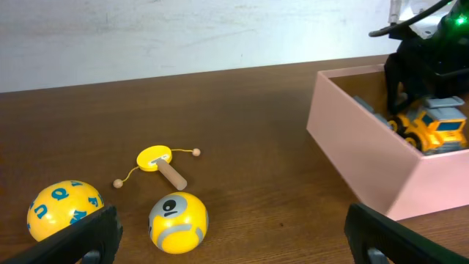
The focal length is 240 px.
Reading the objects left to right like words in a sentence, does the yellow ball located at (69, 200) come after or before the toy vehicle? before
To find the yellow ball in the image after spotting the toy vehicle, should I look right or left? left
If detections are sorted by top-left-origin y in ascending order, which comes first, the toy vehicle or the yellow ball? the toy vehicle
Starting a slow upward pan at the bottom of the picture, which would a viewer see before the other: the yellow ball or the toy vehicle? the yellow ball
